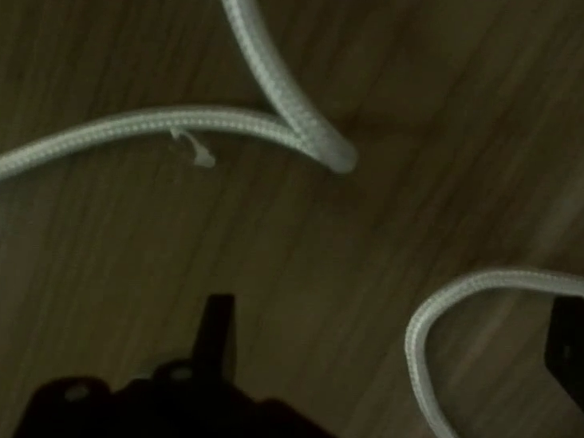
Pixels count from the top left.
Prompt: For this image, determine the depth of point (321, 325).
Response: Approximately 0.191 metres.

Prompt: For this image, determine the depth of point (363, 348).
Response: Approximately 0.195 metres.

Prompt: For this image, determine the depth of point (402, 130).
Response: Approximately 0.171 metres.

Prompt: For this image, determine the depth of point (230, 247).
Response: Approximately 0.180 metres.

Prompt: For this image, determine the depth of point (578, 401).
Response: Approximately 0.145 metres.

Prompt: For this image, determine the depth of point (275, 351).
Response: Approximately 0.193 metres.

